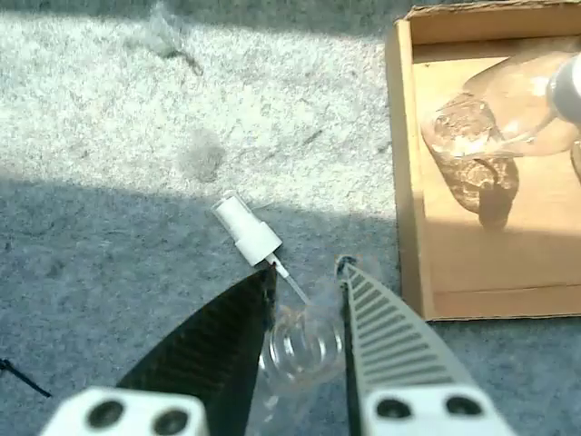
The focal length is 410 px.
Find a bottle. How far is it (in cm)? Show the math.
Position in the image: (517, 109)
Edges: (499, 63), (505, 157)
Span in the image = √((505 − 499)² + (157 − 63)²) = 94 px
Actual span ≈ 5.3 cm
Depth = focal length × actual span ÷ span in the image = 410 × 5.3 ÷ 94 = 23.1 cm
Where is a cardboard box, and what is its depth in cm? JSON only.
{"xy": [465, 272], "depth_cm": 24.6}
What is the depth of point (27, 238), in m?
0.246
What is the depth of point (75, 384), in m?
0.258
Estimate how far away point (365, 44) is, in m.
0.233
